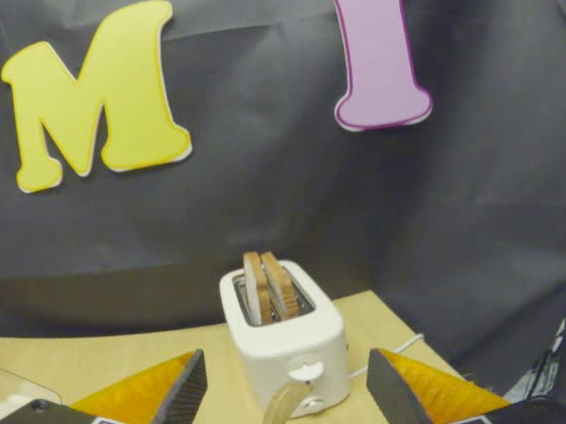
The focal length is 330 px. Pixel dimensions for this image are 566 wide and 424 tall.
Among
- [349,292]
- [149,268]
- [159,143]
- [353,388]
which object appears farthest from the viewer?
[349,292]

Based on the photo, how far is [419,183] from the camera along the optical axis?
0.52 m

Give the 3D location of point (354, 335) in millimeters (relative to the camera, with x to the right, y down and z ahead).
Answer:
(119, 228, 495)

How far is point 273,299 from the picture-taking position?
0.40 metres

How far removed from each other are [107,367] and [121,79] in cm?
54.8

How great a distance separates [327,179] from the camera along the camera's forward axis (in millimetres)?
500

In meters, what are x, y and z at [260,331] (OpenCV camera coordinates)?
(-0.023, 0.139, 0.318)

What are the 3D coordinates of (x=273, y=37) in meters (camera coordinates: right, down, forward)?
(-0.013, -0.296, 0.427)

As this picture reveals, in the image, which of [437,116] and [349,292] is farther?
[349,292]

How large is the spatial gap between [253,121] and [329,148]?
0.12m

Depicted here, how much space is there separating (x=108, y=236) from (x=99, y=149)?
0.16 meters

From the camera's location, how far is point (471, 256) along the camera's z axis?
537 millimetres

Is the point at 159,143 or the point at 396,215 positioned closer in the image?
the point at 159,143

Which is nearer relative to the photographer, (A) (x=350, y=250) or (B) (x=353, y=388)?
(B) (x=353, y=388)

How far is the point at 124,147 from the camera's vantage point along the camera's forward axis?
451mm

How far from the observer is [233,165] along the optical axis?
47.2 centimetres

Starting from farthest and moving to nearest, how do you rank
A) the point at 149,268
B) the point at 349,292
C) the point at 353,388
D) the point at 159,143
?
1. the point at 349,292
2. the point at 149,268
3. the point at 159,143
4. the point at 353,388

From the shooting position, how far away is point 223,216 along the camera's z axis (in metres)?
0.49

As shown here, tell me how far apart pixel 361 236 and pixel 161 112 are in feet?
1.30

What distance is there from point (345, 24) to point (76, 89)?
432 millimetres

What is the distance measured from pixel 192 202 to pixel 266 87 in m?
0.22

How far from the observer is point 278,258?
1.763 ft

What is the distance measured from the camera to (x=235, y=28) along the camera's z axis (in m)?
0.42
